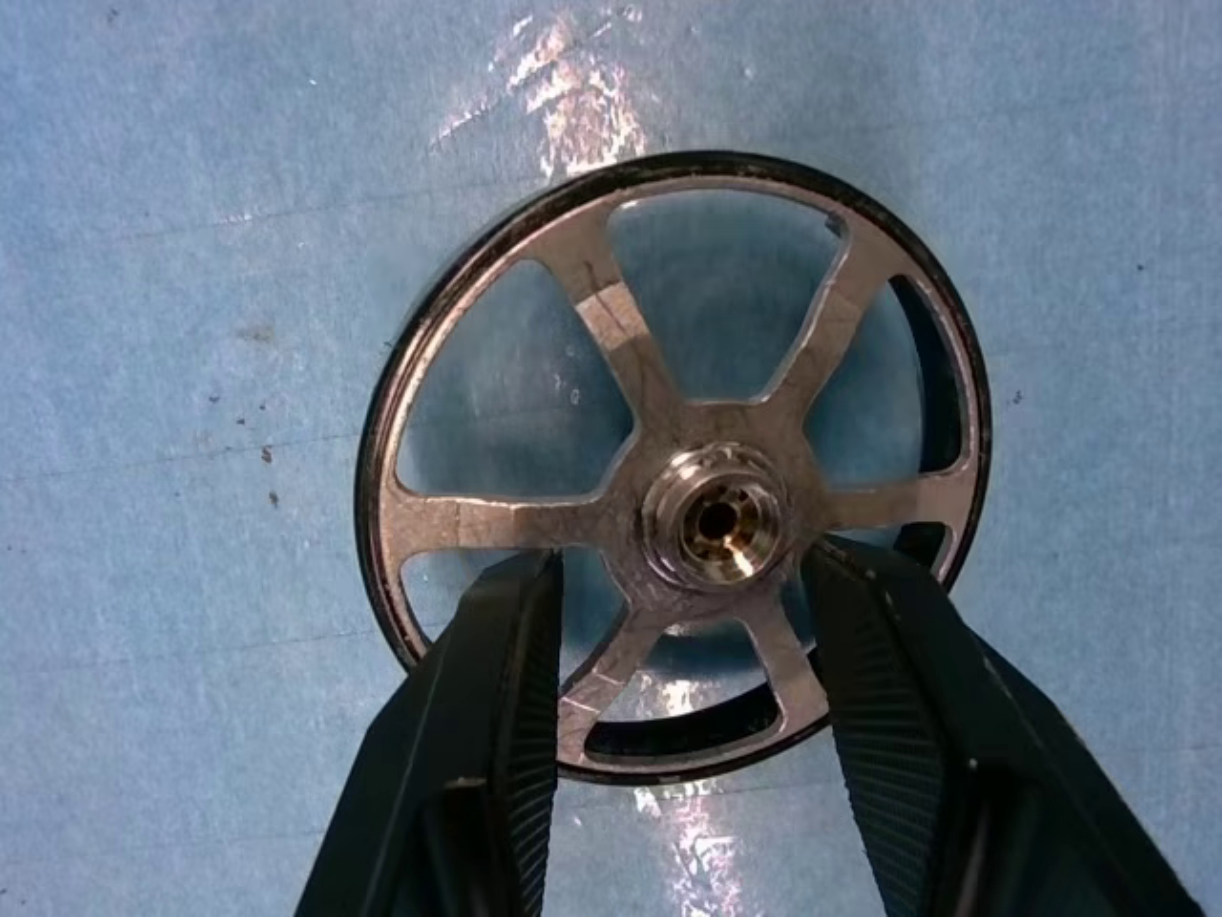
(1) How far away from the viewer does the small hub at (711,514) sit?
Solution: About 0.101 meters from the camera.
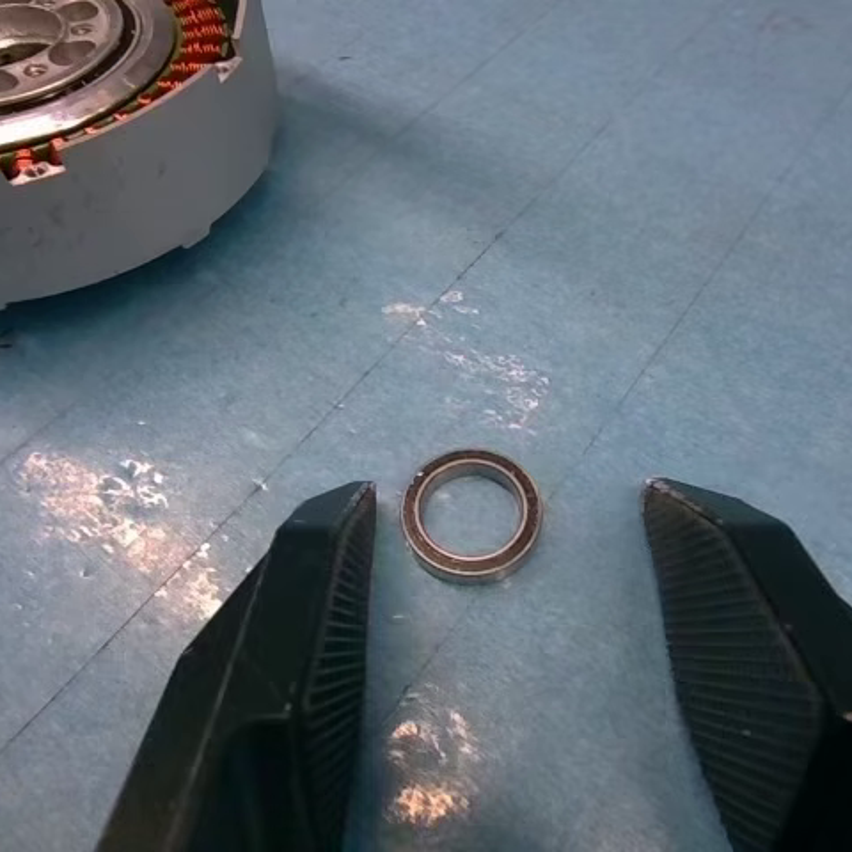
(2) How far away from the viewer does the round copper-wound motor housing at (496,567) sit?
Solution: About 0.100 meters from the camera.
